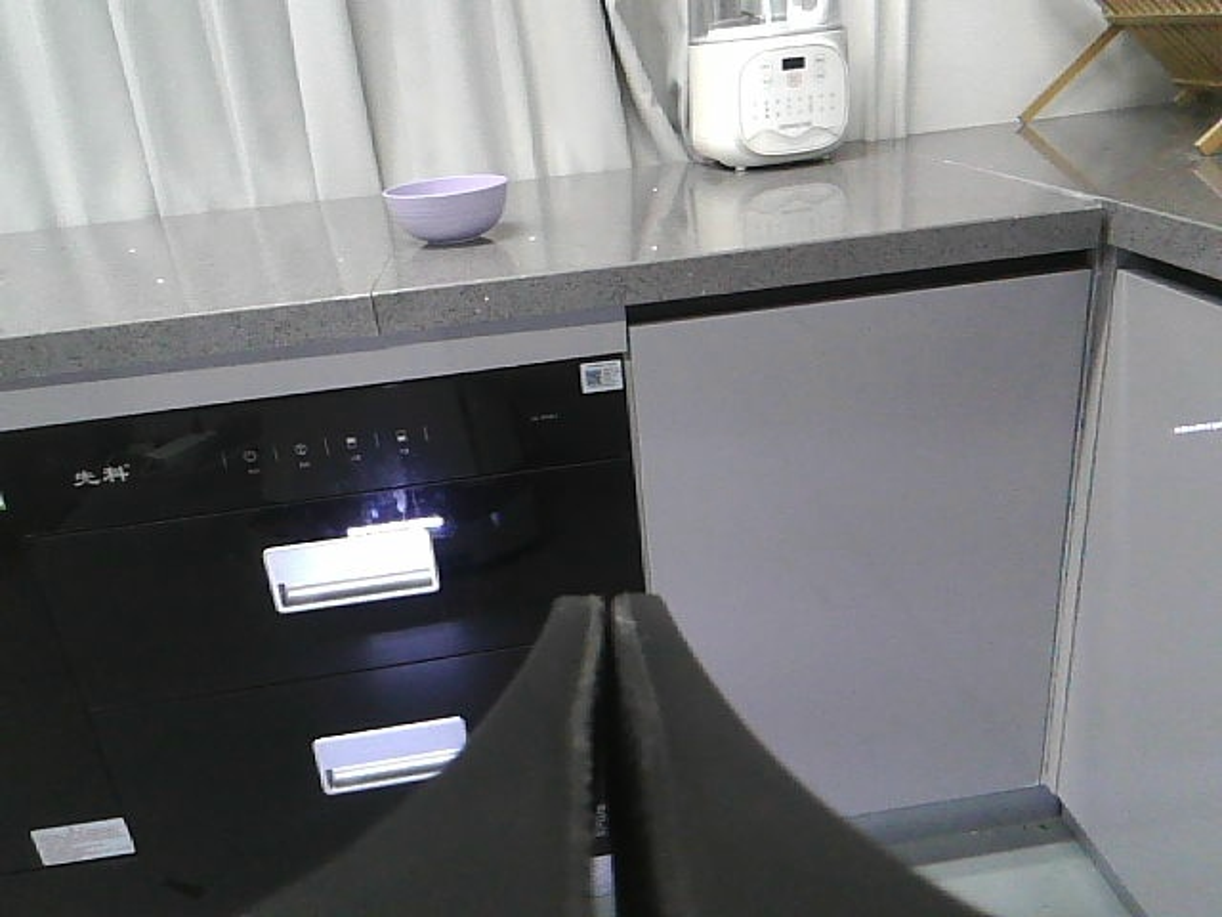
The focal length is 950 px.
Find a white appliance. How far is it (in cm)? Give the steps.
Location: (766, 58)
Opposite edges: (688, 84), (848, 84)
Apparent span = 848 - 688 = 160 px
Actual span ≈ 21.2 cm
Distance from the camera = focal length × actual span / apparent span = 950 × 21.2 / 160 = 125.9 cm
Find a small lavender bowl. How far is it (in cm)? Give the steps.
Location: (455, 209)
Opposite edges: (395, 217), (505, 202)
Apparent span = √((505 - 395)² + (217 - 202)²) = 111 px
Actual span ≈ 11.9 cm
Distance from the camera = focal length × actual span / apparent span = 950 × 11.9 / 111 = 101.8 cm
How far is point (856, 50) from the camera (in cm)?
139.9
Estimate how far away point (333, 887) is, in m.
0.06
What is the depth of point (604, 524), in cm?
100.9
